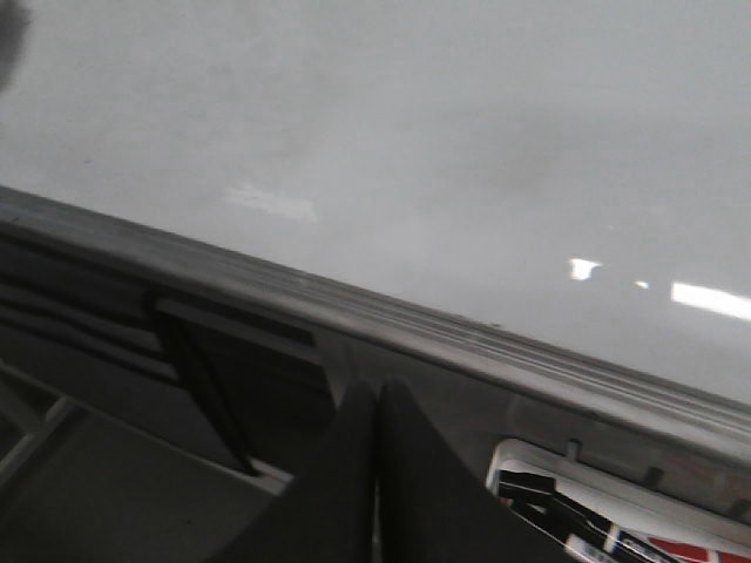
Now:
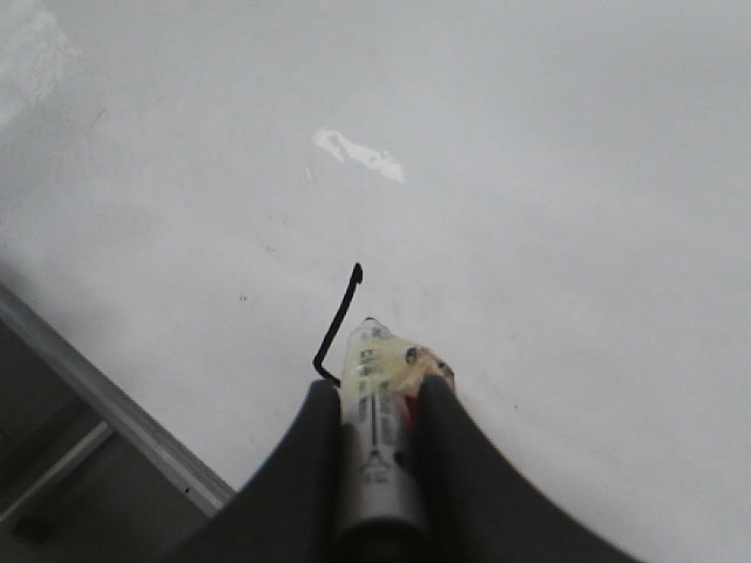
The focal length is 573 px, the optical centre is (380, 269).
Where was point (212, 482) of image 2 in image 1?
[40, 204]
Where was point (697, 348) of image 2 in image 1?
out of view
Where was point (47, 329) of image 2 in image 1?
out of view
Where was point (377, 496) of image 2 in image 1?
out of view
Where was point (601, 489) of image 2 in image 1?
[325, 29]
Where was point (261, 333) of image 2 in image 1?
[57, 47]
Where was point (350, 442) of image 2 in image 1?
on the gripper
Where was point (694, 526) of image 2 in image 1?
[388, 19]
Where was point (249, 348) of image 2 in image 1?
[50, 66]
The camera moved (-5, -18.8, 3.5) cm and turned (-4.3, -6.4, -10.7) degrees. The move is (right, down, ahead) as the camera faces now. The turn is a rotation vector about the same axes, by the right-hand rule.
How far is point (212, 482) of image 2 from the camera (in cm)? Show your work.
Same point in image 1: (40, 204)
Lens distortion: small
Without the rotation = (40, 204) rotated by (4.3, 6.4, 10.7) degrees = (138, 111)
Disparity in y = 111 - 482 = -371 px
Pixels from centre = 111 - 269 = -158 px
Depth = (focal length * move down - pixels from centre * move ahead) / disparity = (573 * (-18.8) - (-158) * 3.5) / (-371) = (-10772.4 - (-553)) / (-371) = -10219.4 / (-371) = 27.5 cm
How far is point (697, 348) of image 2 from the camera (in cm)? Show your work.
Same point in image 1: out of view, so can't triangulate
Depth ~ 17.6 cm
